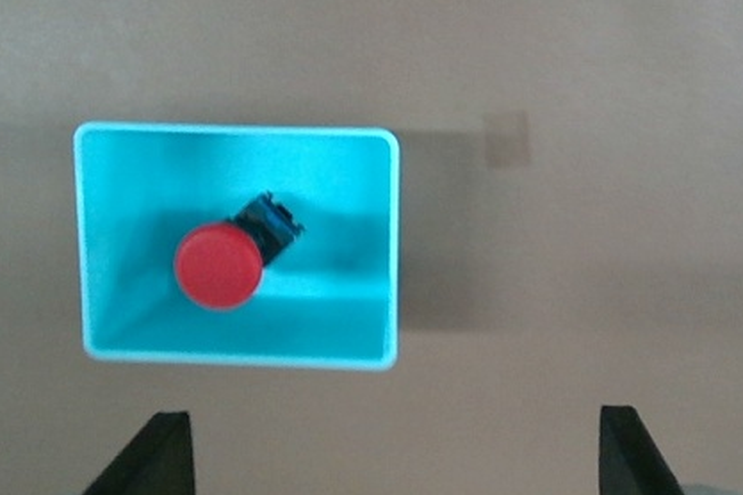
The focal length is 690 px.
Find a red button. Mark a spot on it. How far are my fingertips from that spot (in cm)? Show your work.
Where the fingertips would meet: at (400, 425), depth ≈ 16.4 cm
Red button: at (218, 264), depth ≈ 29.7 cm
Ahead = object depth - fingertip depth = 29.7 - 16.4 = 13.3 cm
Right of the fingertips ≈ -8.7 cm
Down from the fingertips ≈ -1.9 cm
Distance = √(ahead² + right² + down²) = √(13.3² + (-8.7)² + (-1.9)²) = 16.0 cm
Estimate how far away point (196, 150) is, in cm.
37.0
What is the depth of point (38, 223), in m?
0.38
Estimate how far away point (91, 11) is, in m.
0.36
